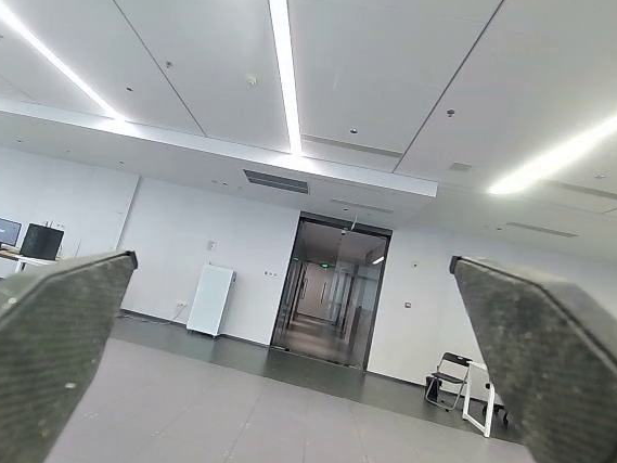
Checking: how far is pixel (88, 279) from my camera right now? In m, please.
Looks like 0.07 meters.
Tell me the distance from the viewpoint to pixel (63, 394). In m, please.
It's 0.06 meters away.
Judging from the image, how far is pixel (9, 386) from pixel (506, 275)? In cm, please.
Approximately 9 centimeters.
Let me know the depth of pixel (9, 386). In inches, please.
Roughly 2 inches.
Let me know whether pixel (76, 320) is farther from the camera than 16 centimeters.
no
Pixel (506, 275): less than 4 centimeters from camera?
no
